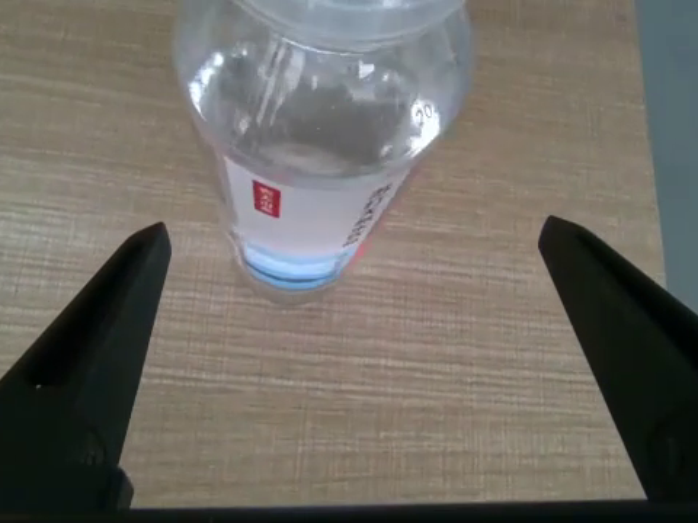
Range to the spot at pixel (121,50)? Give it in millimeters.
248 mm
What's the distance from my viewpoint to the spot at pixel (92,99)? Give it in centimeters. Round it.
24 cm
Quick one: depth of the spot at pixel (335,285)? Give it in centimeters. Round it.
24 cm
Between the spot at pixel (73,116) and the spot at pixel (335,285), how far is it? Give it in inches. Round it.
6 in
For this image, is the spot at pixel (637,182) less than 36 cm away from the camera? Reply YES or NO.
YES
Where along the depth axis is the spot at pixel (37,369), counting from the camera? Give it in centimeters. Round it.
7 cm
